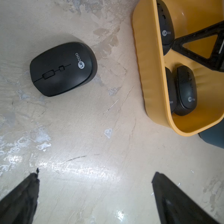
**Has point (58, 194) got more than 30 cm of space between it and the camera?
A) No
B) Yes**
A

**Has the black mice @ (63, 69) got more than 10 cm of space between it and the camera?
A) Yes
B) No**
A

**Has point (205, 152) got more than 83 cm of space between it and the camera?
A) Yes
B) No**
B

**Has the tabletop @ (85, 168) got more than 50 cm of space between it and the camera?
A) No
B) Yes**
A

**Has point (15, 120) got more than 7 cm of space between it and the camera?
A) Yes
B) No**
A

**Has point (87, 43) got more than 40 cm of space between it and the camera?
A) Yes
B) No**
B

